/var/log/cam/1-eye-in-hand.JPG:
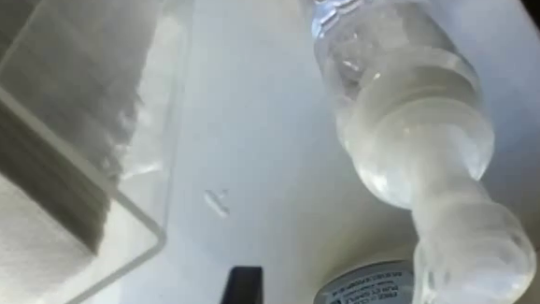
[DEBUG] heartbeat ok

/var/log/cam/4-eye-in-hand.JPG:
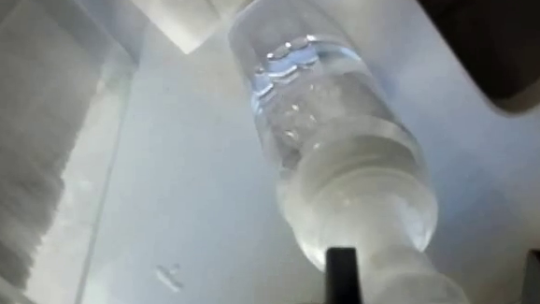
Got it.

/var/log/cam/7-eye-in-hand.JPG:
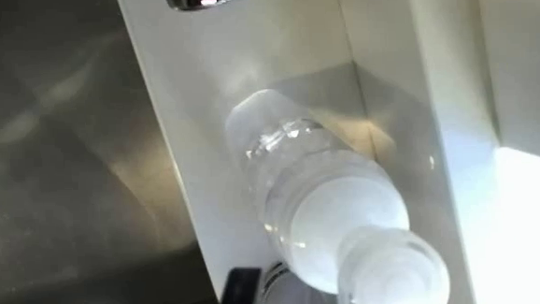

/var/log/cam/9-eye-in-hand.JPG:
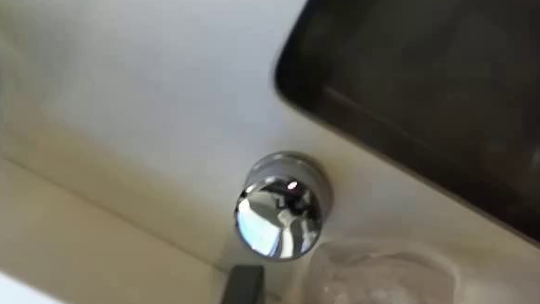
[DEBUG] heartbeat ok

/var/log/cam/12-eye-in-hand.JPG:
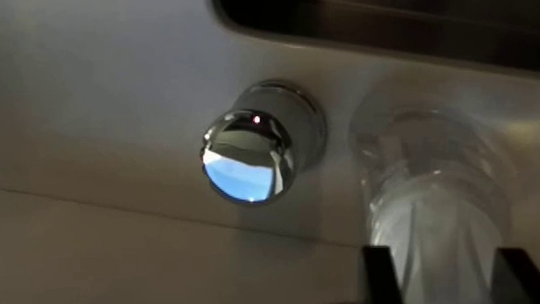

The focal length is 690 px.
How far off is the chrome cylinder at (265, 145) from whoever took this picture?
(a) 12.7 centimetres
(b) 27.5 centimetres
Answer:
b
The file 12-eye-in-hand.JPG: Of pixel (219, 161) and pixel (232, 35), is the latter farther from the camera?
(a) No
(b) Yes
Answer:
b
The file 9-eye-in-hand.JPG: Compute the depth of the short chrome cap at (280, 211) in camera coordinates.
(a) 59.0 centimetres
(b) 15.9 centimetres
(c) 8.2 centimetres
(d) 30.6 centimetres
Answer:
d
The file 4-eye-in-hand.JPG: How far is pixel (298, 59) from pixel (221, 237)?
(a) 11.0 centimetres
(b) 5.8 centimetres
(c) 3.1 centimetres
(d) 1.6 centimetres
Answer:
a
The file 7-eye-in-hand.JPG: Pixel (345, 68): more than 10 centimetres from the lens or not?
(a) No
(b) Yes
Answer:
b
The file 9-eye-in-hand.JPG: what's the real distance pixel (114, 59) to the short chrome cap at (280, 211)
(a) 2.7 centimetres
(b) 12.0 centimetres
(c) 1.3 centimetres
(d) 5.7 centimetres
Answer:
b
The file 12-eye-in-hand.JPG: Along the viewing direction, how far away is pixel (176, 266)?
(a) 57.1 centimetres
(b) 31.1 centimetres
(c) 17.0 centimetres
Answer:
b
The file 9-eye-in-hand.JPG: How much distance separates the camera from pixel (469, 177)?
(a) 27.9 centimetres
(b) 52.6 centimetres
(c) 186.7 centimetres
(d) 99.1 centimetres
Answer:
b
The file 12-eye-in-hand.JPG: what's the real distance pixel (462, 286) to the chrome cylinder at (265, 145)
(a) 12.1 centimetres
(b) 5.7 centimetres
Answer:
a
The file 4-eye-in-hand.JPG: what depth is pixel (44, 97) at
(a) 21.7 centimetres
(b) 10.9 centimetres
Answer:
a
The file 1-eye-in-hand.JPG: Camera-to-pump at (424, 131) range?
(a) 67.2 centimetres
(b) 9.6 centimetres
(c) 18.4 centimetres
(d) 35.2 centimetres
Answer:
c
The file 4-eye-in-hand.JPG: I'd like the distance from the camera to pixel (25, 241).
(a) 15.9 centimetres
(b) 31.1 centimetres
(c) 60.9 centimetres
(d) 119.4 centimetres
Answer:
a
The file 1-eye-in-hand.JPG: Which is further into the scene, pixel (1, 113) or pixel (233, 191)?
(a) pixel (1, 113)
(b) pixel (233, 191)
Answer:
b
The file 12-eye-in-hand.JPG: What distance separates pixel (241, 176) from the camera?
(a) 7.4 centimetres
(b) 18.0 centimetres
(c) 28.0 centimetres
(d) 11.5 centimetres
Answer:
c
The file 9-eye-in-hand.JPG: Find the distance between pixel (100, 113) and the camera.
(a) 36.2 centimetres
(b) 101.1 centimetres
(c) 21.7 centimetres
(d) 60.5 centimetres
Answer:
a
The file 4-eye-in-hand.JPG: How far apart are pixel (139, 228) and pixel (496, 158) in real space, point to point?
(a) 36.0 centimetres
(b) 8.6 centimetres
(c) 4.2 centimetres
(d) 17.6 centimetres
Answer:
d
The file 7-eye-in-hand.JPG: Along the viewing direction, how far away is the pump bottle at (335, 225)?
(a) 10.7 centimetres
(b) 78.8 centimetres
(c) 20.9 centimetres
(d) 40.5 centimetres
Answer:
c
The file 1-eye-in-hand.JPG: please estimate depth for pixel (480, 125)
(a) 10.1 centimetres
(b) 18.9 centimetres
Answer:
b
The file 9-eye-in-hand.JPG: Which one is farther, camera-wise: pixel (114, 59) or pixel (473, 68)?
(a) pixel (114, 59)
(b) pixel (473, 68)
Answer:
b
